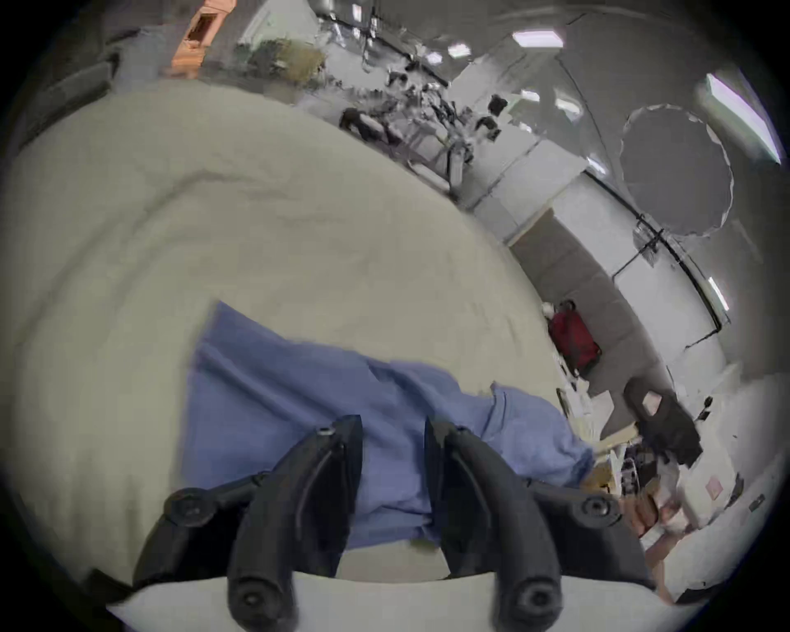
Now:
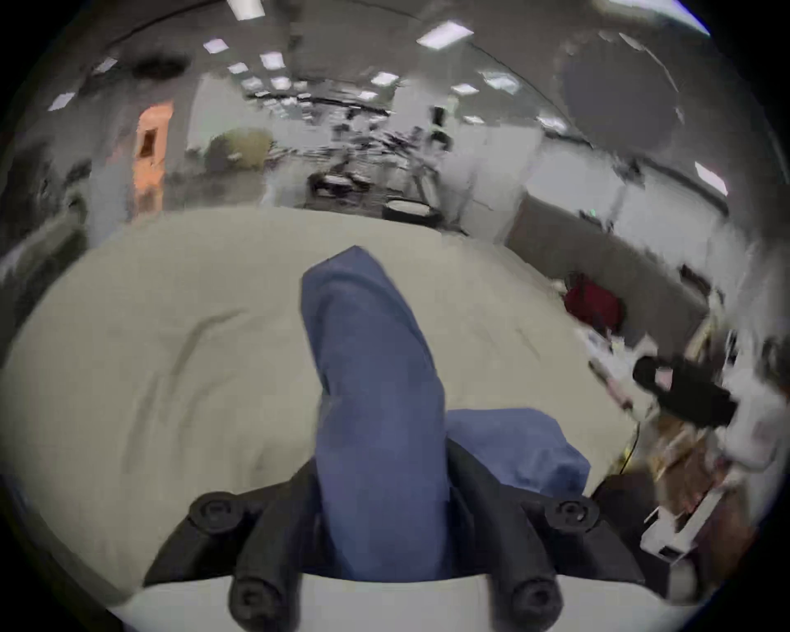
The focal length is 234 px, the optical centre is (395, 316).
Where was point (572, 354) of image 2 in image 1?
[547, 371]
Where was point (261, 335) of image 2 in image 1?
[259, 210]
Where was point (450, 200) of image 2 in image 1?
[471, 188]
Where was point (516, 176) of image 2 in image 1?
[542, 195]
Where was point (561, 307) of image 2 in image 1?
[545, 327]
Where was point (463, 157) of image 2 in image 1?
[500, 154]
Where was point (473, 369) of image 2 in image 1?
[470, 339]
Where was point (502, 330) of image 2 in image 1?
[498, 316]
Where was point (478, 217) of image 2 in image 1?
[493, 213]
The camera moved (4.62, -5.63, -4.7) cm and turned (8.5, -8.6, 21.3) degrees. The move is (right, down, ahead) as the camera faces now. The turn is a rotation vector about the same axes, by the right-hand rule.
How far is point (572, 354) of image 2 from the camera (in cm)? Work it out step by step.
In image 1: (547, 371)
Lens distortion: too large to triangulate
Depth by eye ≈ 46.7 cm
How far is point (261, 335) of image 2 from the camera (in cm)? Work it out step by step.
In image 1: (259, 210)
Lens distortion: too large to triangulate
Depth by eye ≈ 30.2 cm
